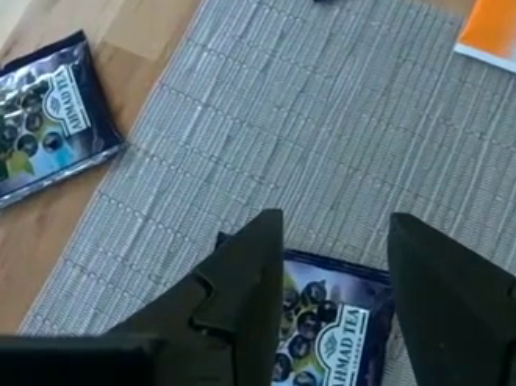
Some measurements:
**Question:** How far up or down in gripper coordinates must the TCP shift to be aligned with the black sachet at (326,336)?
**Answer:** 78 mm down

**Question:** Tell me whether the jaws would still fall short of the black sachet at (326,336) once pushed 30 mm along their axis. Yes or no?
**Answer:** yes

